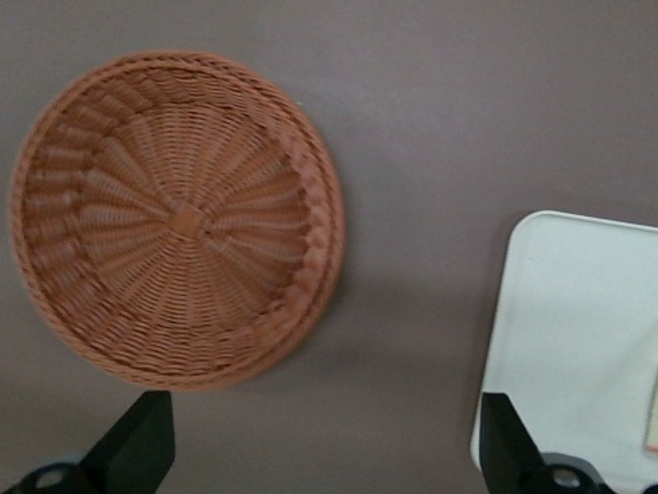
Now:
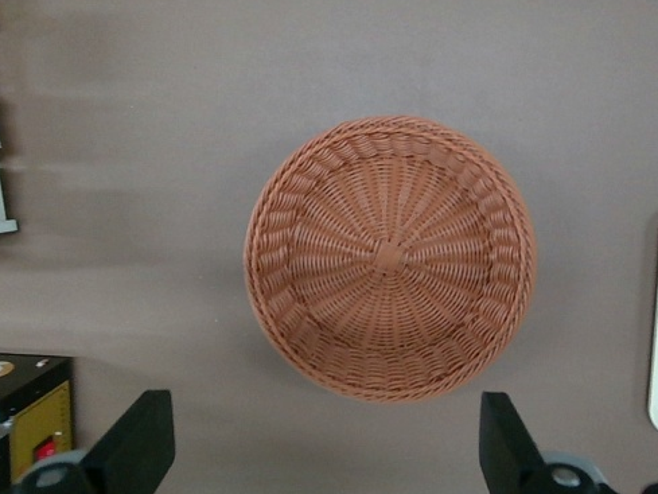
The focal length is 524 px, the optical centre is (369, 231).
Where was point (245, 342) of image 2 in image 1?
[23, 297]
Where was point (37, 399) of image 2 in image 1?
out of view
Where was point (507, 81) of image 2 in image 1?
[355, 39]
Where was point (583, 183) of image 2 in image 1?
[427, 170]
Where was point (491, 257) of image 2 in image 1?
[307, 239]
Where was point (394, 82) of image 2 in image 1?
[226, 22]
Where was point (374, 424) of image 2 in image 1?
hidden
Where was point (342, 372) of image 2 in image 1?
[113, 345]
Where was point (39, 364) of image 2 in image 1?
out of view
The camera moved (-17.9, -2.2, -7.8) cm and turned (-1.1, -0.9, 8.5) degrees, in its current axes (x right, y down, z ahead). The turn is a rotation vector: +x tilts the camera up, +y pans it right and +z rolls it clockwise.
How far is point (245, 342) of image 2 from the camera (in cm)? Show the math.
Same point in image 1: (23, 297)
Lens distortion: small
Corrected for the turn = (23, 297) rotated by (1.1, 0.9, -8.5) degrees = (48, 335)
Parallax in x = 48 - 245 = -197 px
Pixels from centre = 48 - 369 = -321 px
Depth = (focal length × move right - pixels from centre × move ahead) / parallax = (524 × (-17.9) - (-321) × (-7.8)) / (-197) = (-9379.6 - 2503.8) / (-197) = -11883.4 / (-197) = 60.3 cm
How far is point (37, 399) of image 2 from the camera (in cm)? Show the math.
Same point in image 1: out of view, so can't triangulate
Depth ≈ 53.9 cm
